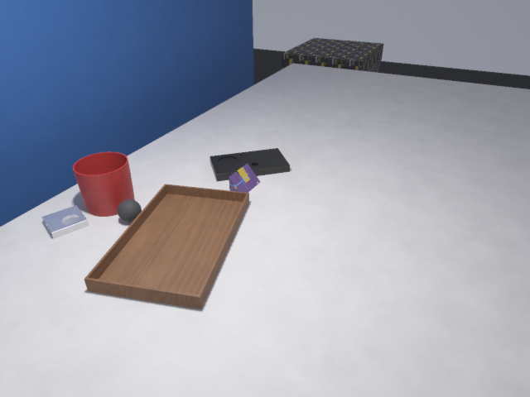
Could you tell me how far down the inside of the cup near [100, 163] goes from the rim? 8.6 cm
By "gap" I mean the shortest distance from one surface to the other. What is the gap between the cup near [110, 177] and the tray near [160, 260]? 4.7 cm
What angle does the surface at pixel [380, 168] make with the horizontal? 0 degrees
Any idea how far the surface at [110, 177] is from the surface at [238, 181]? 25.1 cm
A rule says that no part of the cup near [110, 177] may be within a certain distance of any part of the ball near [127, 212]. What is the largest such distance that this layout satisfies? 1.3 cm
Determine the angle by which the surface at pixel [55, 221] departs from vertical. 90 degrees
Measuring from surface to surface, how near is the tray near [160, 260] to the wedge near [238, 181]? 2.1 cm
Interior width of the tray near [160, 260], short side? 17.1 cm
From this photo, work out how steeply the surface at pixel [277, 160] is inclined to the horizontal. 0 degrees
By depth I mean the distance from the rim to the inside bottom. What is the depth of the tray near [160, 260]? 2.1 cm
